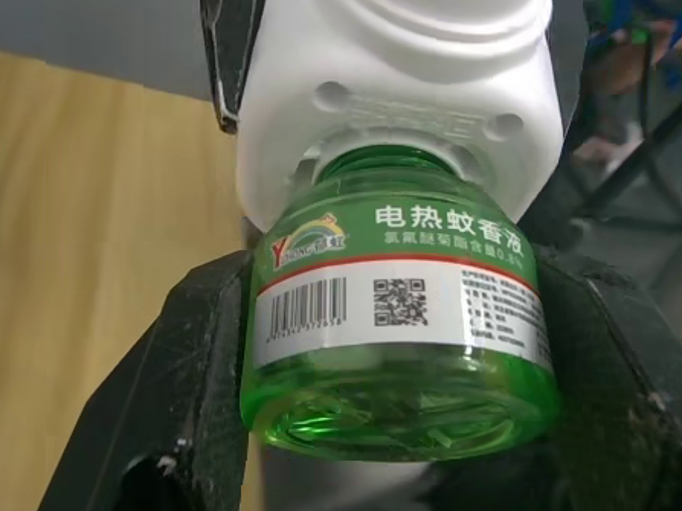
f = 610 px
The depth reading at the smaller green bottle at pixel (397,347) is 6.5 centimetres.
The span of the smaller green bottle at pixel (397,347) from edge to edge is 3.7 centimetres.
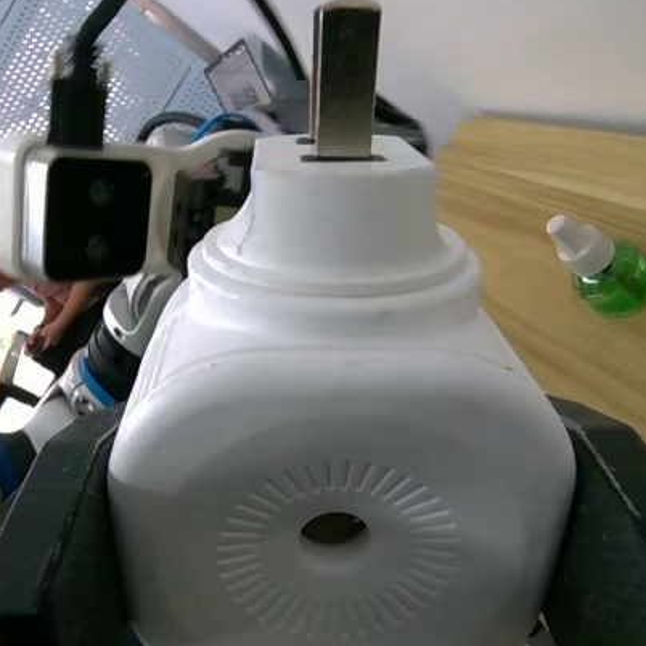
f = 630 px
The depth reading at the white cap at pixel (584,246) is 38.3 centimetres.
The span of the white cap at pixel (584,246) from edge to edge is 2.7 centimetres.
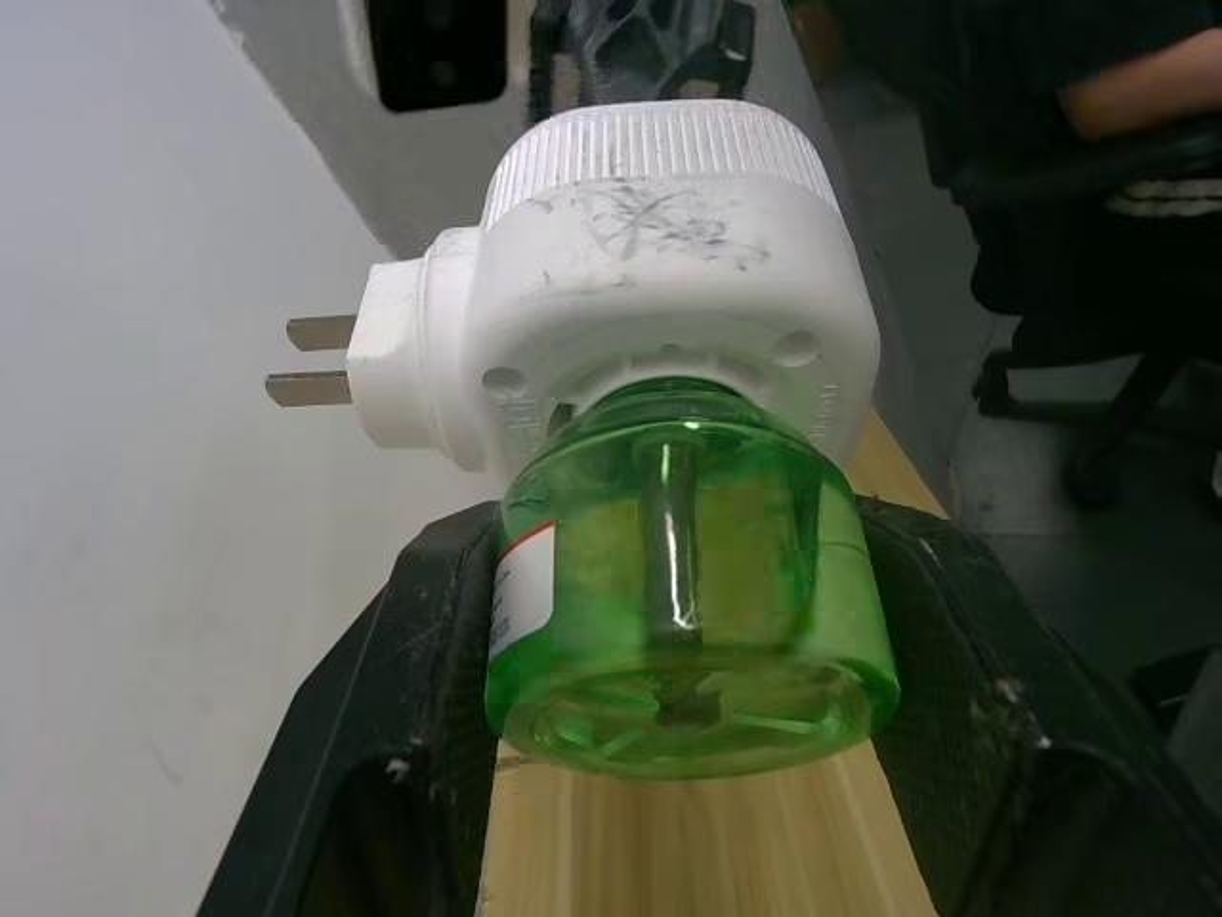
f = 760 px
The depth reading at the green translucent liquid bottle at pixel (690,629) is 6.1 centimetres.
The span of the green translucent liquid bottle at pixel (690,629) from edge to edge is 3.6 centimetres.
